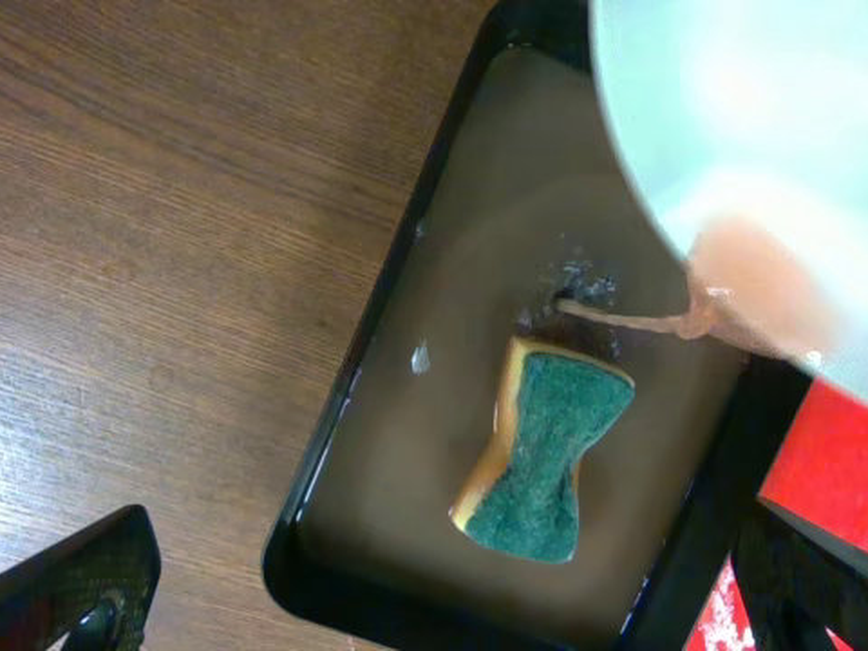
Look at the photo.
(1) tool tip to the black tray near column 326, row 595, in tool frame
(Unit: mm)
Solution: left: 54mm; down: 150mm; forward: 110mm
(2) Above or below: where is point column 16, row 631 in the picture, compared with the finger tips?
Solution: below
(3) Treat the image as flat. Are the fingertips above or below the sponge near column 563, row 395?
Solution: below
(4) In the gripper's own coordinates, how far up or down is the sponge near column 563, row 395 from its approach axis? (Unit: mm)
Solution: down: 64mm
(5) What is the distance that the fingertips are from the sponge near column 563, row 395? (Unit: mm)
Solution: 163mm
